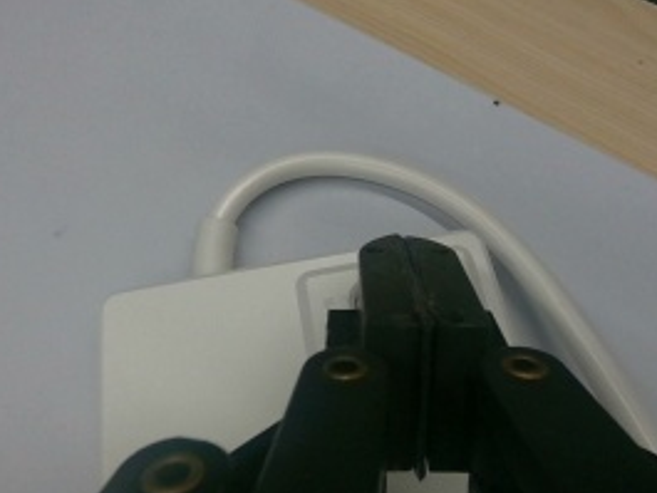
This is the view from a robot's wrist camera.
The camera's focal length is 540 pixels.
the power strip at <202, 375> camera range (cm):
11
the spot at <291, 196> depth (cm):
15
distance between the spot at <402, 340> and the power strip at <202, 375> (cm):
5
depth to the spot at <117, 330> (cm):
11
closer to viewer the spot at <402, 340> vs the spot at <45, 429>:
spot at <402, 340>
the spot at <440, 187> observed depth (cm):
14
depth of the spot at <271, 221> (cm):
15
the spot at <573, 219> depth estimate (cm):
15
